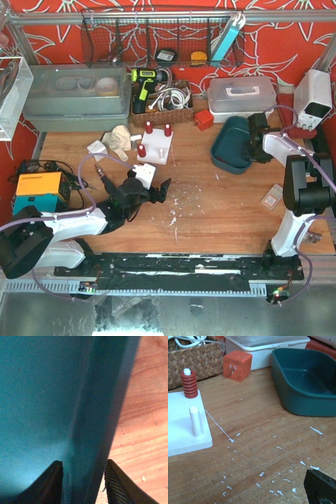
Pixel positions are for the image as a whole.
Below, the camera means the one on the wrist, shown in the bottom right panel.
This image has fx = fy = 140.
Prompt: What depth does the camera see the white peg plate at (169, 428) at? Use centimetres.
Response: ~25.2 cm

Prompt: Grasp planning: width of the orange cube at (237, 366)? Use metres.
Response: ~0.081 m

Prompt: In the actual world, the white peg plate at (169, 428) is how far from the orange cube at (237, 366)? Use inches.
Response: ~9.3 in

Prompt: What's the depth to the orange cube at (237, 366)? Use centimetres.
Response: ~37.2 cm

